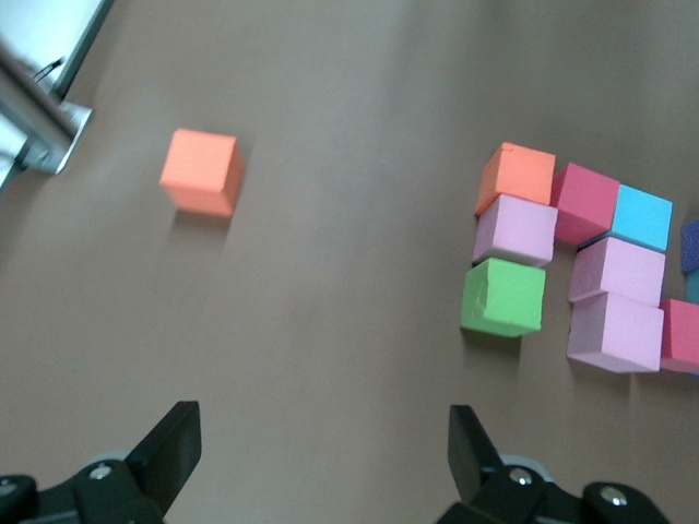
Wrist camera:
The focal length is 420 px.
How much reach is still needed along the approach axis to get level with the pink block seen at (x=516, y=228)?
27.2 cm
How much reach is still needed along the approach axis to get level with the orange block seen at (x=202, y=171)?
26.1 cm
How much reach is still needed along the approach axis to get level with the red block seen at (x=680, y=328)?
25.2 cm
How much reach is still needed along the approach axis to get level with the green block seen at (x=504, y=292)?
24.6 cm
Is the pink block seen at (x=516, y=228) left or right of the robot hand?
right
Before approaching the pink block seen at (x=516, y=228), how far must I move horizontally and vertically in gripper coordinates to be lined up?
right 17.5 cm; up 7.7 cm
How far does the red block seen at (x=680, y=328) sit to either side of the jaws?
right 33.6 cm
